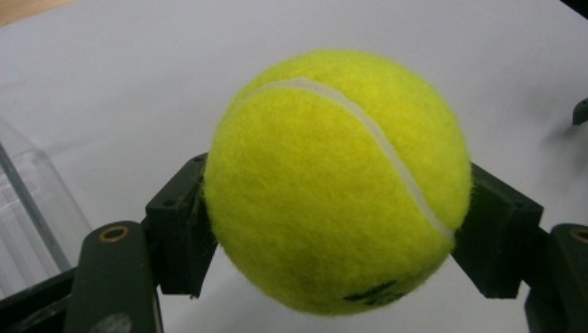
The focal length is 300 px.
Estimate depth: the tennis ball @ (337, 181). Roughly is fine.
2 in

What's the depth of point (229, 99) in this frame? Roughly is fine.
10 in

Estimate how far point (364, 43) lies from the tennis ball @ (337, 181) in the physical scene. Roughly is fine.
11 in

